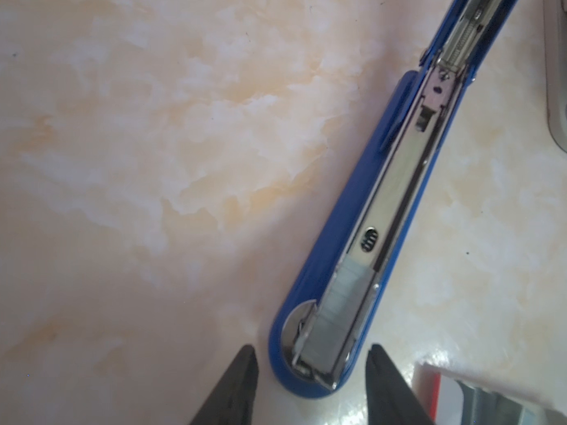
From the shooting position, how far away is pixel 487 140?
0.158 m

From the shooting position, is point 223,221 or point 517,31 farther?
point 517,31

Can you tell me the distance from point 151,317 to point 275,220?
6.1 centimetres

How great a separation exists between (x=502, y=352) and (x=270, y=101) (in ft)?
0.566

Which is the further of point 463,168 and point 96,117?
point 463,168

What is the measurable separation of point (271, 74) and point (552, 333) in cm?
20.5

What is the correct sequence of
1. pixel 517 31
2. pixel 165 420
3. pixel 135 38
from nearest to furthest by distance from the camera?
pixel 165 420, pixel 135 38, pixel 517 31

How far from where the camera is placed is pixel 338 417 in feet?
0.389

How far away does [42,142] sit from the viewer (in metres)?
0.121

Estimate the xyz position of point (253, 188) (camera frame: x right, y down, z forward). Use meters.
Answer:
(-0.013, -0.011, 0.131)

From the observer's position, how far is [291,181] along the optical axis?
13.4cm

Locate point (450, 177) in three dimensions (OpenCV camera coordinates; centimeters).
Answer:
(9.7, -1.9, 14.9)

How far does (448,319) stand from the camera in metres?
0.134

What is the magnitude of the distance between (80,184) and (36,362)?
6.2 centimetres

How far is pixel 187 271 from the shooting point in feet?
0.395

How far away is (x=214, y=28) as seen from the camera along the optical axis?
0.466ft

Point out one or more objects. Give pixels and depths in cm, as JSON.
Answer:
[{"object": "tray", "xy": [492, 412], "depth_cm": 12.3}]

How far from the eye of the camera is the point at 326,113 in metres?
0.143
